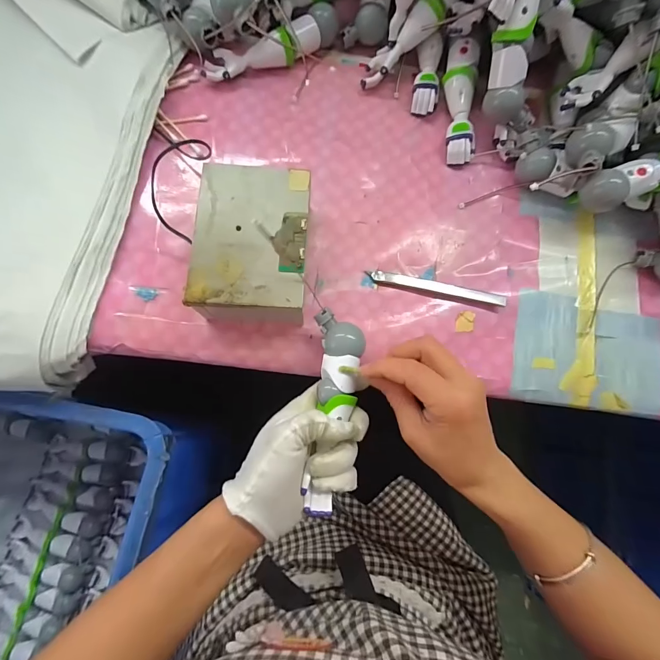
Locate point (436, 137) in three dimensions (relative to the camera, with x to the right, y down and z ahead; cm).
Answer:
(11.4, -20.6, 38.0)

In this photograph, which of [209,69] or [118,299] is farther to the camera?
[209,69]

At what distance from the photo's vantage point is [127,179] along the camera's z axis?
343mm

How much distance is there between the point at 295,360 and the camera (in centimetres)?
32.9

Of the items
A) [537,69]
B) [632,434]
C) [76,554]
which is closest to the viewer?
[537,69]

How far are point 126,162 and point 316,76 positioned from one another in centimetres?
22.0

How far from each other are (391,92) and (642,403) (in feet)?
1.336

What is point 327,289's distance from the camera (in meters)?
0.341

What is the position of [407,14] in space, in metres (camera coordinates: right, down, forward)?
(0.078, -0.317, 0.357)

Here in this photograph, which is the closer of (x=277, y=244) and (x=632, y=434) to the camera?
(x=277, y=244)

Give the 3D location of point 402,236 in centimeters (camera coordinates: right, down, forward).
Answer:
(7.2, -9.4, 35.6)

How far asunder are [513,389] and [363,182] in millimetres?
252

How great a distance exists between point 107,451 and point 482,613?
614mm

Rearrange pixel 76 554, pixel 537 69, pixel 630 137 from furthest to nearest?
pixel 76 554 → pixel 537 69 → pixel 630 137

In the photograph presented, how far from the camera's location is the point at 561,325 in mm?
344

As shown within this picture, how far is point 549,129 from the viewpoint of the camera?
1.270 ft

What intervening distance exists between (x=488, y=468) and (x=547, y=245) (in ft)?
0.782

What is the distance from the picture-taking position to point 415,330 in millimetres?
337

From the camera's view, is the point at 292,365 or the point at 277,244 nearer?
the point at 277,244

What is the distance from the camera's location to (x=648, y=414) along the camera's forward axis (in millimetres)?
338

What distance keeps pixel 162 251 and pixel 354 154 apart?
0.711 feet

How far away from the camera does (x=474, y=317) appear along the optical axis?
1.107ft

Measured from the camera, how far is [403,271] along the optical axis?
1.141 ft
